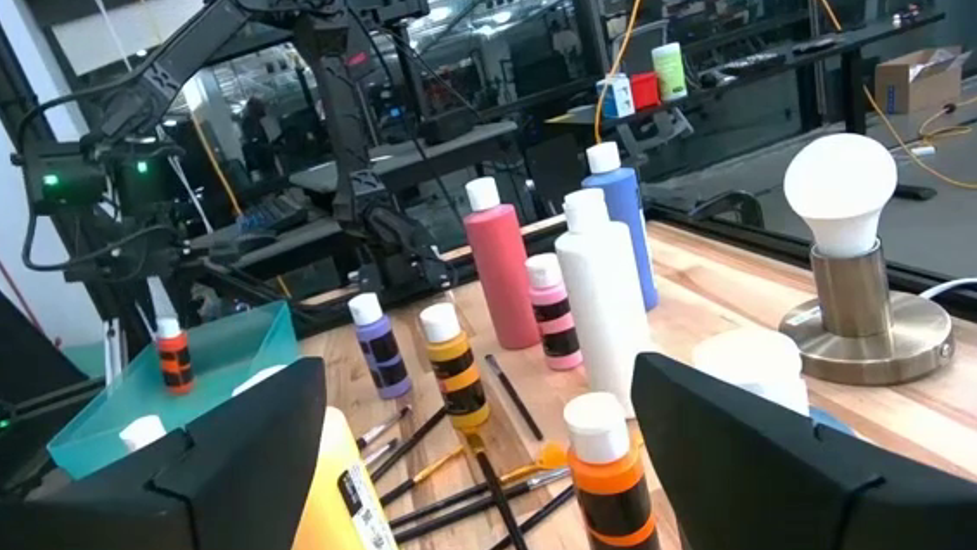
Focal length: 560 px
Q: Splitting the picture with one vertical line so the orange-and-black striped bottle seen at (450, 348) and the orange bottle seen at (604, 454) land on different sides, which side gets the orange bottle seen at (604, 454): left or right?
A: Right
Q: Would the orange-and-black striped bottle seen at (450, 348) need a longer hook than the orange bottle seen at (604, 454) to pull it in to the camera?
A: Yes
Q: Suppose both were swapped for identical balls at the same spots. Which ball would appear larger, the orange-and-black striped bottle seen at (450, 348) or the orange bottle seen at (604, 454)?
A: The orange bottle
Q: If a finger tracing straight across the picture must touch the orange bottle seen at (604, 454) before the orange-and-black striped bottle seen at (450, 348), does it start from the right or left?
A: Right
